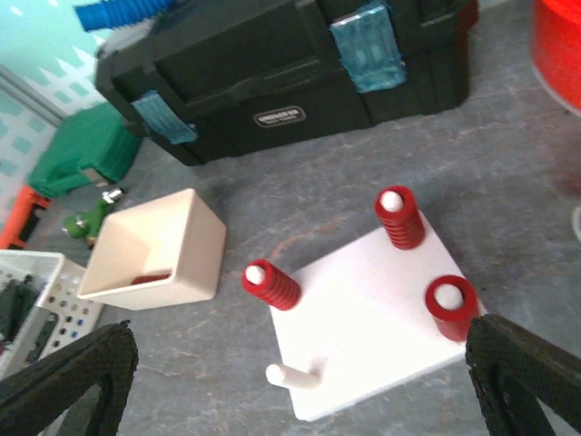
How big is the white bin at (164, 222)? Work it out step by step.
Real size: about 13.1 cm
Edges: (143, 308), (166, 196)
Apparent size = sqrt((166 - 143)^2 + (308 - 196)^2) = 114 px
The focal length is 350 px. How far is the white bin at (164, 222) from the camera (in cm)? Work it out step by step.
Depth = focal length * real size / apparent size = 350 * 13.1 / 114 = 40.2 cm
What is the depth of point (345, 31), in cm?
27.7
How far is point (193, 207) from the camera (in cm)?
36.7
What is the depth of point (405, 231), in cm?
26.6
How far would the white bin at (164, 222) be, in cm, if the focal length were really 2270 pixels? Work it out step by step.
Depth = focal length * real size / apparent size = 2270 * 13.1 / 114 = 260.9 cm
